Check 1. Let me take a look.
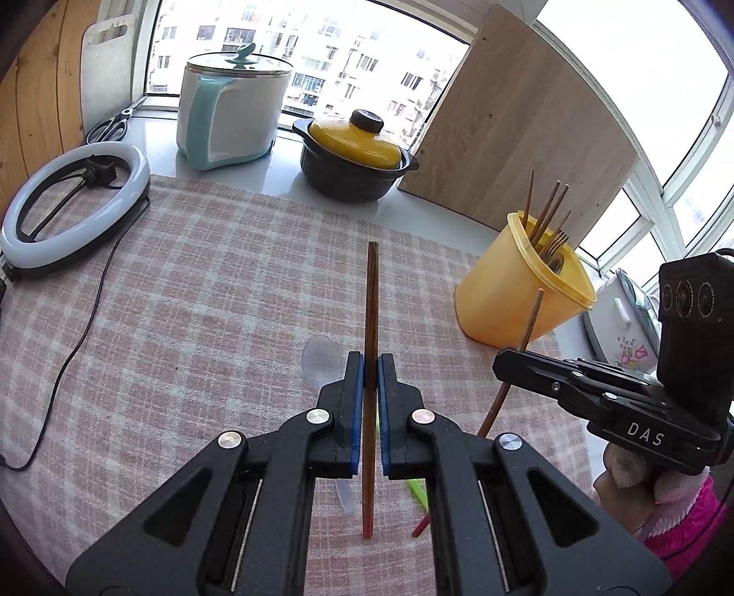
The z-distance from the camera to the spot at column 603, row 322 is 44.4 centimetres.
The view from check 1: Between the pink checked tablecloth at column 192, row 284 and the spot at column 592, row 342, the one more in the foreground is the pink checked tablecloth at column 192, row 284.
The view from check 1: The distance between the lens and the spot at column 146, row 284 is 21.0 centimetres.
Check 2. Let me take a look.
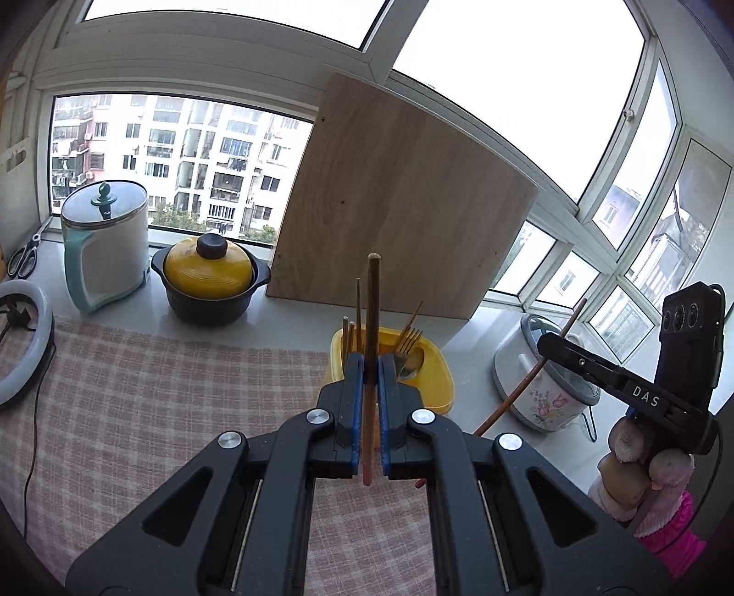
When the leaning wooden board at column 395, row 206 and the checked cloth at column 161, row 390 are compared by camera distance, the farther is the leaning wooden board.
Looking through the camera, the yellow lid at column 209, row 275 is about 35.6 centimetres away.
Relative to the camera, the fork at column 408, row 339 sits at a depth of 35.9 centimetres.
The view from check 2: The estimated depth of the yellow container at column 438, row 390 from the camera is 32.6 centimetres.
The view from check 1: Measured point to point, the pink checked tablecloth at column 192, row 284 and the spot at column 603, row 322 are 70.6 centimetres apart.
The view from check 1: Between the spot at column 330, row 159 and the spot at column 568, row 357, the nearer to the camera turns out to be the spot at column 330, row 159.
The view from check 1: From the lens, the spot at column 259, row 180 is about 36.0 centimetres away.
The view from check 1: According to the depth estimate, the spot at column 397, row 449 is 7.0 centimetres from the camera.
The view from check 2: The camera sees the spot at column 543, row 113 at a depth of 55.5 centimetres.
